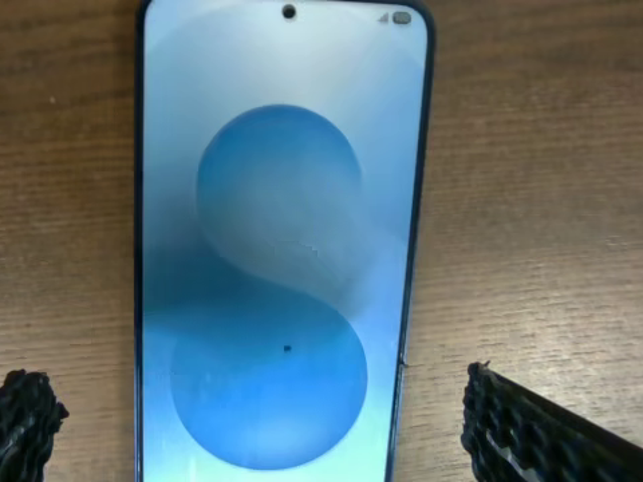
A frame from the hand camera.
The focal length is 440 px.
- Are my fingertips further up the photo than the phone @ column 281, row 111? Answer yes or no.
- No.
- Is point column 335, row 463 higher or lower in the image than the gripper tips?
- Lower.
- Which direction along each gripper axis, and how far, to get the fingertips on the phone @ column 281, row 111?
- Right 0.6 centimeters / up 5.3 centimeters / forward 4.6 centimeters.
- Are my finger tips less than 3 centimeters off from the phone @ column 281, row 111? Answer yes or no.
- No.
